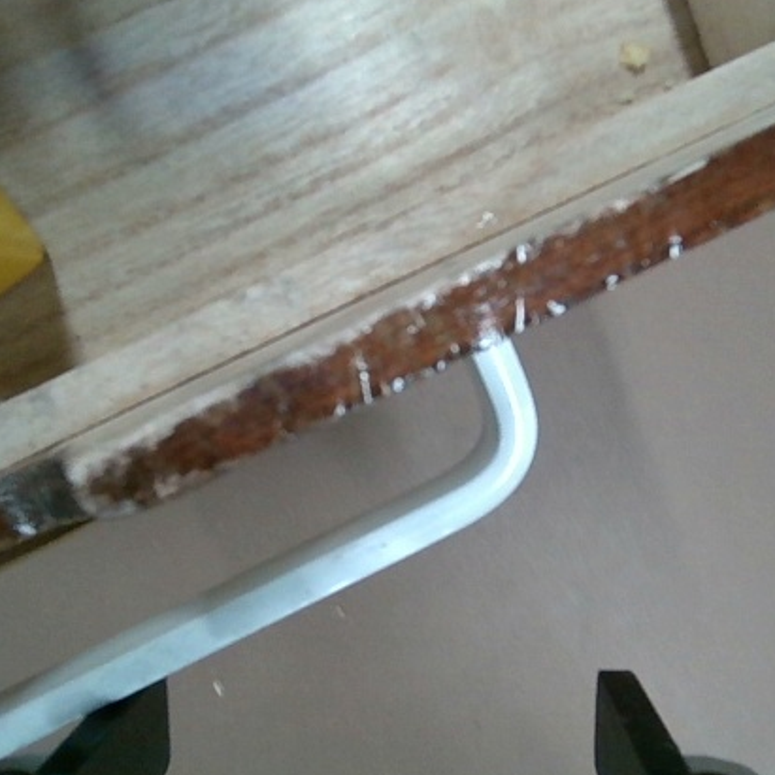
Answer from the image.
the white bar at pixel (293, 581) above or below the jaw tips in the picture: Above
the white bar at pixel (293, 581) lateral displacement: Left: 1.4 centimeters
